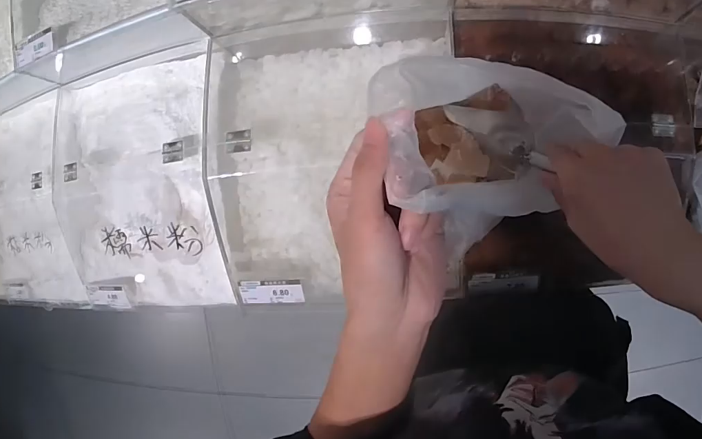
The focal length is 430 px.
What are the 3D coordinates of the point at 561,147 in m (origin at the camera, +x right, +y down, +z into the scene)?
(0.158, -0.057, 0.294)

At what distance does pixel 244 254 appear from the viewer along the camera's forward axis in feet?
2.167

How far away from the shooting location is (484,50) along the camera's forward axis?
531 mm

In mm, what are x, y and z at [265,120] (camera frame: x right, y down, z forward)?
(-138, -153, 649)

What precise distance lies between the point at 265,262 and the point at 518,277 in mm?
381

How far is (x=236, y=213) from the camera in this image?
2.152 ft

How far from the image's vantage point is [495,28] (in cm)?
53.0

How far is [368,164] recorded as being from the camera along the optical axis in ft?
0.789

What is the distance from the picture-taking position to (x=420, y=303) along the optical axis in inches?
10.19

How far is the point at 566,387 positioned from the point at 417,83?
0.947ft

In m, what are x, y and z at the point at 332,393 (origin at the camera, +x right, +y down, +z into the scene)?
(-0.018, 0.132, 0.310)

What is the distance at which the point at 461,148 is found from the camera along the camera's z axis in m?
0.395

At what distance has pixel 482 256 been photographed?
0.557 m

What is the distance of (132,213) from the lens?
2.228ft
